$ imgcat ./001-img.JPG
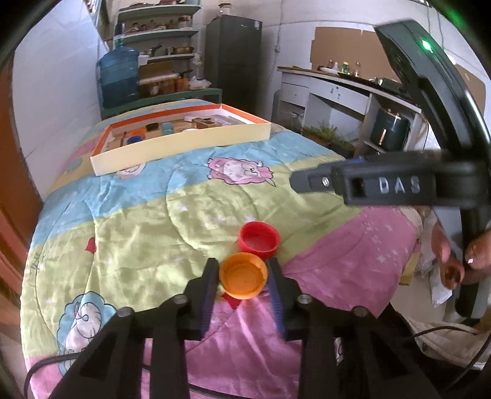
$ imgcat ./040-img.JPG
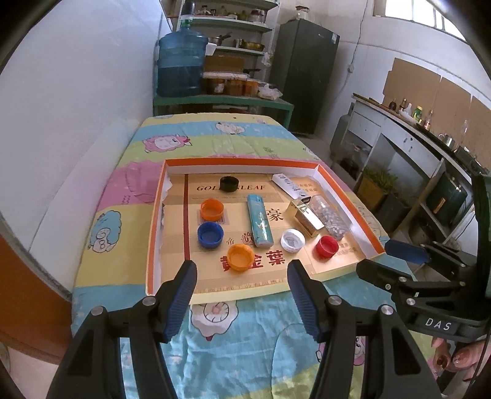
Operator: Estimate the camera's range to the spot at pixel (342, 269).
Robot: 18.8 cm
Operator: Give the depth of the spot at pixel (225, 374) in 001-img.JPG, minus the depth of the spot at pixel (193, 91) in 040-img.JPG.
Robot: -75.6 cm
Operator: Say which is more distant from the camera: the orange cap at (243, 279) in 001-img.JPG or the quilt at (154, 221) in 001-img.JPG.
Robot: the quilt
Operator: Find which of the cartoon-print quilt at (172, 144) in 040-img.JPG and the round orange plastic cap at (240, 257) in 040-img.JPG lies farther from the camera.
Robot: the cartoon-print quilt
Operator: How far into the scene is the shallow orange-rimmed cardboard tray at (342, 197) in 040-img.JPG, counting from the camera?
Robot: 30.3 cm
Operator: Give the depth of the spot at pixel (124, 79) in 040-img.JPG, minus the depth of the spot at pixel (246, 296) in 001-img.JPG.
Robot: 21.7 cm
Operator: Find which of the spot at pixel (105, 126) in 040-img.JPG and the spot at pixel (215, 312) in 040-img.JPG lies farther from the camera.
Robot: the spot at pixel (105, 126) in 040-img.JPG
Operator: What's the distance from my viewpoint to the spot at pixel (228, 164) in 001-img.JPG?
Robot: 23.9 cm
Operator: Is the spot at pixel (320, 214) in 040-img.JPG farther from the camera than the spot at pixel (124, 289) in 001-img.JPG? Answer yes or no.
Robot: yes
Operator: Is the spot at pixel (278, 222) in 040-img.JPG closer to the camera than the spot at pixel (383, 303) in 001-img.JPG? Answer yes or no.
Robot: no
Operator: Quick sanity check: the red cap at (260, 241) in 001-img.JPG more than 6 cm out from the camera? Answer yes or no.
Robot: yes
